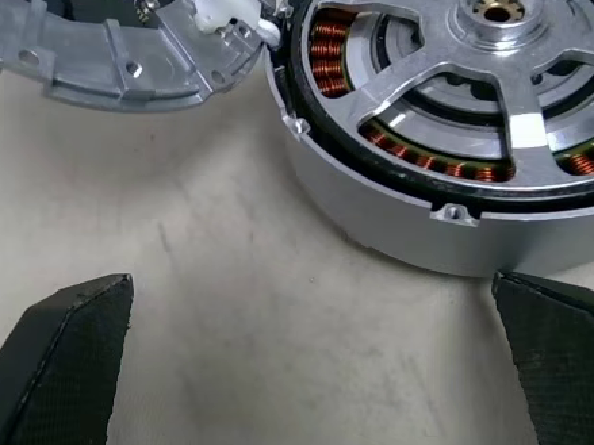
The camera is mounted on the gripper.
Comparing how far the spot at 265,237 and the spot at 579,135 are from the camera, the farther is the spot at 265,237.
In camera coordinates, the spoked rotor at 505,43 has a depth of 8.9 centimeters.
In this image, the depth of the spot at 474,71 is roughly 8.8 centimeters.
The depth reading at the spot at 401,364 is 9.0 centimeters.
